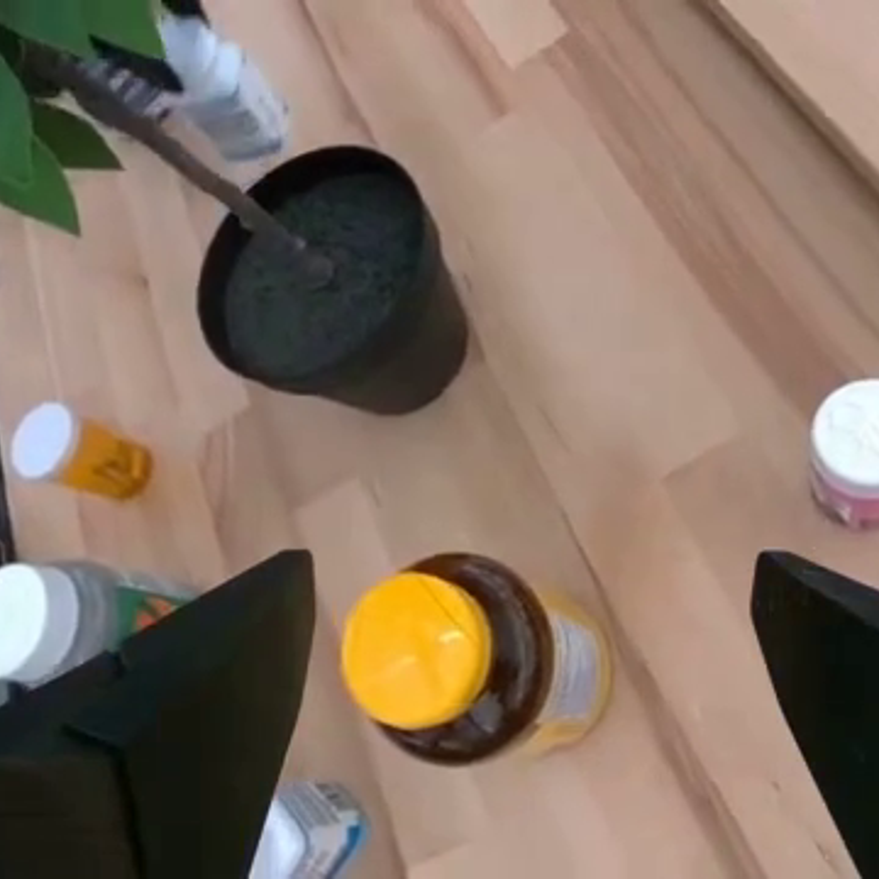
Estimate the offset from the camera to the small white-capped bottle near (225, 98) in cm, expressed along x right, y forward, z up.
(-13.9, 45.3, 19.7)

